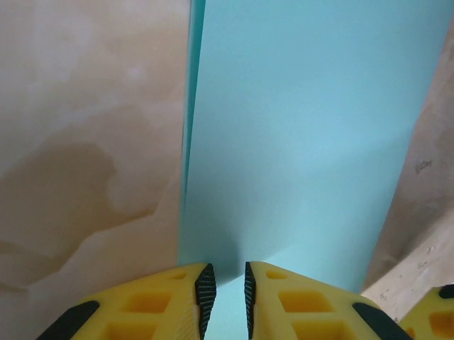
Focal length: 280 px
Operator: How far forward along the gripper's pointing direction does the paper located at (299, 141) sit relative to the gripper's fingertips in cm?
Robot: 2.1 cm
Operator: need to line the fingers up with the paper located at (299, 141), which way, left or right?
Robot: right
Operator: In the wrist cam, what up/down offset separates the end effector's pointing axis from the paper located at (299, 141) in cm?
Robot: up 4.0 cm
